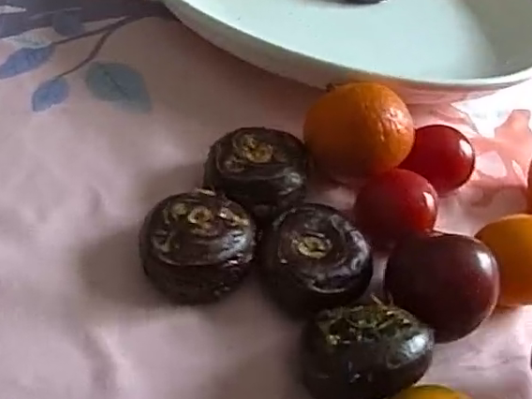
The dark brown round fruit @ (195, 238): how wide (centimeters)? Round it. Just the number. 4
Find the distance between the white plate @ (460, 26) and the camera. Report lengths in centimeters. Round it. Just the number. 32
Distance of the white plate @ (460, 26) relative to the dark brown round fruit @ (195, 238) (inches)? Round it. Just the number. 10
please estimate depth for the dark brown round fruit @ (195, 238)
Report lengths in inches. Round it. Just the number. 7
